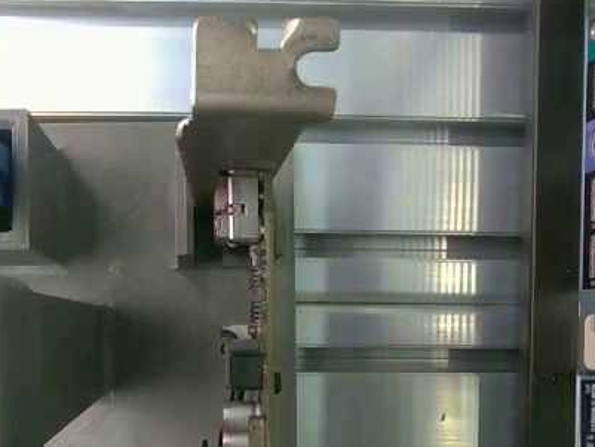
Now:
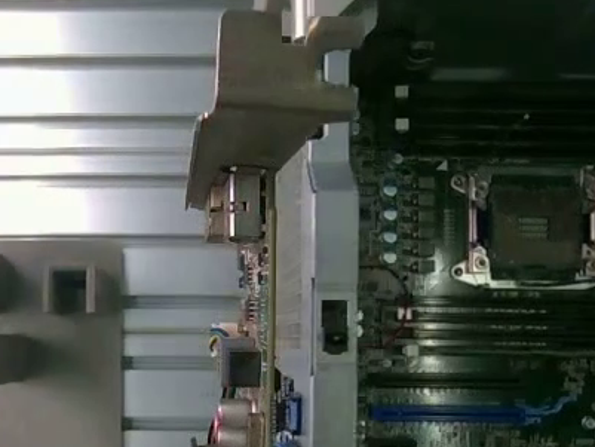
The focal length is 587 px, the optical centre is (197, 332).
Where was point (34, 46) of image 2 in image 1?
out of view
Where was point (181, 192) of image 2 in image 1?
[402, 39]
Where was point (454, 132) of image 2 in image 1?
out of view
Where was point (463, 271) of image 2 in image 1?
out of view
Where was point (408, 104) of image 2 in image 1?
out of view
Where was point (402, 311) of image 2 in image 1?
out of view
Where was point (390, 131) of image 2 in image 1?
out of view
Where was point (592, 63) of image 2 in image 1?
out of view
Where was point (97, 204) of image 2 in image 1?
hidden
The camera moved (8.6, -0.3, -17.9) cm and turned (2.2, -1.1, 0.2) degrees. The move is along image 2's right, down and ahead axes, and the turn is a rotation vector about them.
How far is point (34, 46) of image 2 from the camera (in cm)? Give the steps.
Match in image 1: out of view, so can't triangulate
Depth by eye: about 38.8 cm
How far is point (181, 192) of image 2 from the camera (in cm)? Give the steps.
Match in image 1: (402, 39)
Lens distortion: small
Corrected for the turn = (402, 39) rotated by (-2.2, 1.1, -0.2) degrees = (410, 64)
Parallax in x = 410 - 181 = 229 px
Pixels from centre = 410 - 197 = 213 px
Depth = (focal length * move right - pixels from centre * move ahead) / parallax = (587 * 8.6 - 213 * (-17.9)) / 229 = (5048.2 - (-3812.7)) / 229 = 8860.9 / 229 = 38.7 cm
